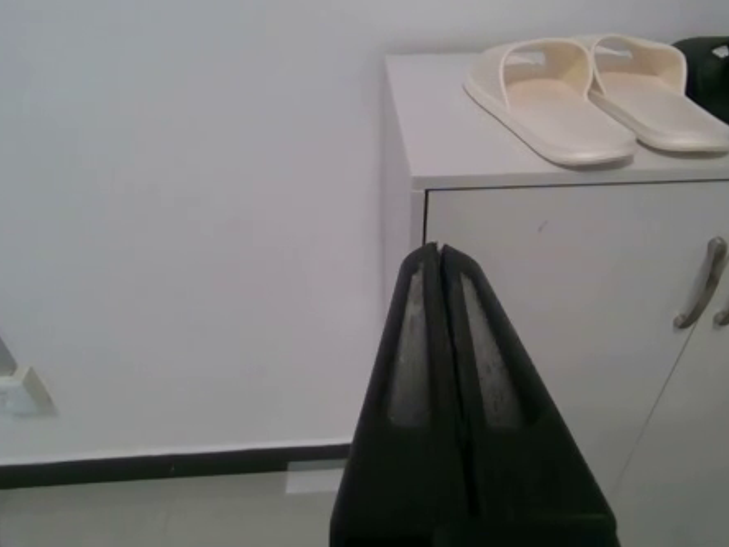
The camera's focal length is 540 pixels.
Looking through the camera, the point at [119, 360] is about 753 mm away.
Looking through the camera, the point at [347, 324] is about 739 mm away.
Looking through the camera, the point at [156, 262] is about 661 mm away.
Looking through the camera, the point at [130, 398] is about 801 mm away.
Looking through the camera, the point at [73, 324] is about 710 mm away.
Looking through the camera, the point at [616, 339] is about 426 mm away.
